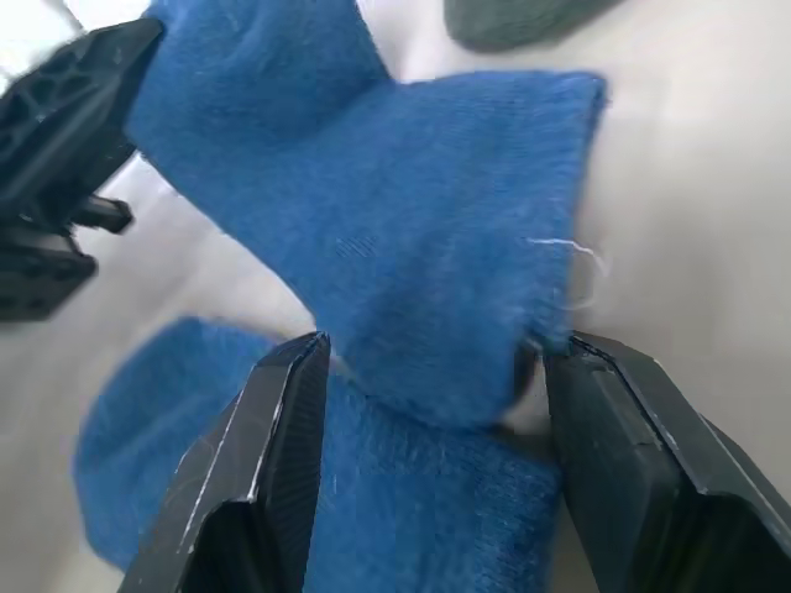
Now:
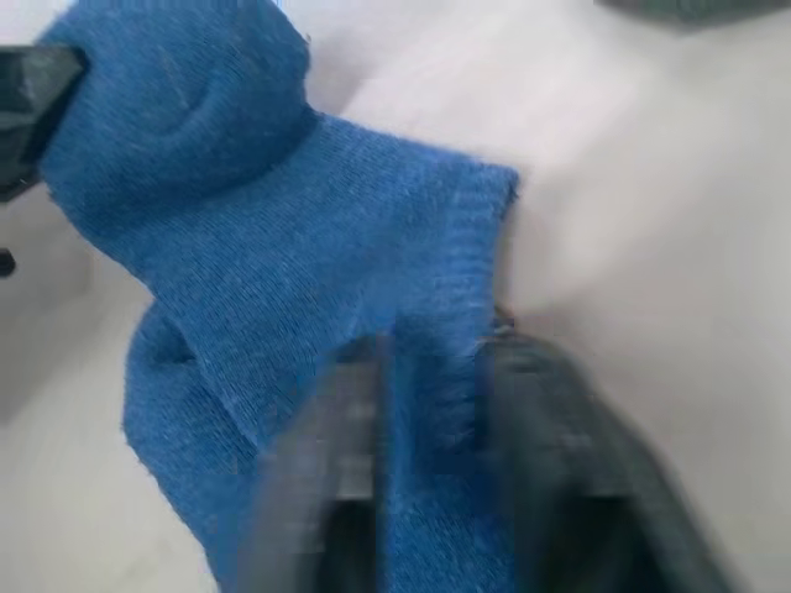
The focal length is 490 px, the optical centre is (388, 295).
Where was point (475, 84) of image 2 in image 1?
hidden
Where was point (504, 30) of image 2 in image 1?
hidden
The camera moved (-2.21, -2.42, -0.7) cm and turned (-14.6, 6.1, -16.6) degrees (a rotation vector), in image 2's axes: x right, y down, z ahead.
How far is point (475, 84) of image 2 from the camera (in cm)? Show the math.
Match in image 1: hidden, so can't triangulate
Depth ~ 15.0 cm
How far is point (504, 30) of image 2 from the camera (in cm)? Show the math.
Match in image 1: hidden, so can't triangulate
Depth ~ 15.2 cm
